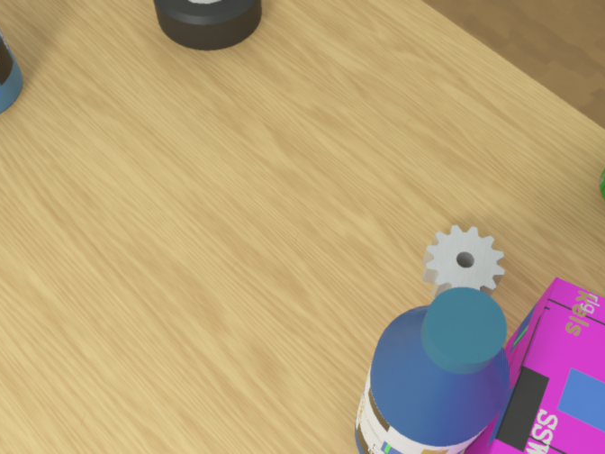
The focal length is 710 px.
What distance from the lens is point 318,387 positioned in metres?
0.42

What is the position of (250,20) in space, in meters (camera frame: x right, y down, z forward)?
(-0.039, -0.157, 0.538)

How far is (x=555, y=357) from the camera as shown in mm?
328

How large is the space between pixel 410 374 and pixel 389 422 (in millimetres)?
38

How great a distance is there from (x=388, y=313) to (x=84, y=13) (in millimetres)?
339

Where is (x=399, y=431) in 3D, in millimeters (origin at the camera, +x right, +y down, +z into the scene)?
(42, 89, 305)

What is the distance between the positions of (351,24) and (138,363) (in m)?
0.31

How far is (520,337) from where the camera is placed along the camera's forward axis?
379mm

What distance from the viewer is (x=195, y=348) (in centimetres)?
43.1

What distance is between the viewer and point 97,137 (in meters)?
0.51

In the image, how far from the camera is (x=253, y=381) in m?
0.42

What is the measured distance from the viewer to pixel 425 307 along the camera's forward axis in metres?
0.31

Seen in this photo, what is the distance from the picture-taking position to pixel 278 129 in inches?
20.11

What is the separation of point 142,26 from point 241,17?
0.282ft

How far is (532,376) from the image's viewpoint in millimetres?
324

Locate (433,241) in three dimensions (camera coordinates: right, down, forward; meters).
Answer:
(0.085, 0.010, 0.455)
